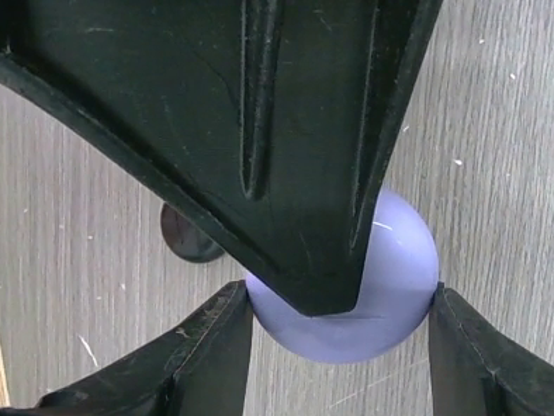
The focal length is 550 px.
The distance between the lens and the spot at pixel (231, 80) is 0.086 m.
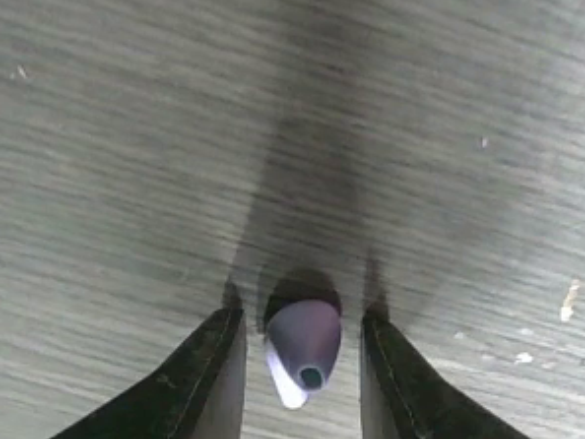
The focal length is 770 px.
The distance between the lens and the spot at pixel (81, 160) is 0.126 m.
